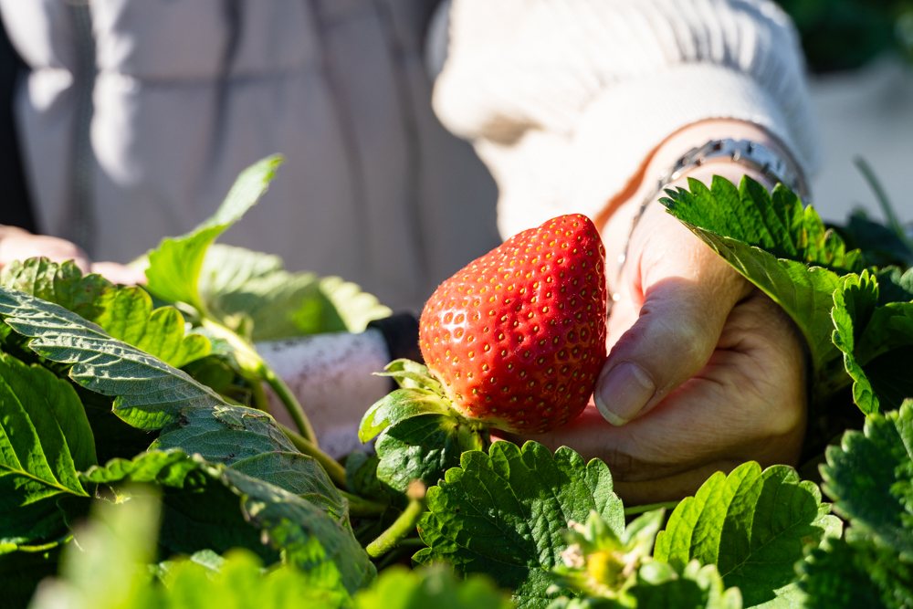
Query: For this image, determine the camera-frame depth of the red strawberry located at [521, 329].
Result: 22.6 cm
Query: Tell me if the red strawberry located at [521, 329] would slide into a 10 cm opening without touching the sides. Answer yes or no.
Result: Yes
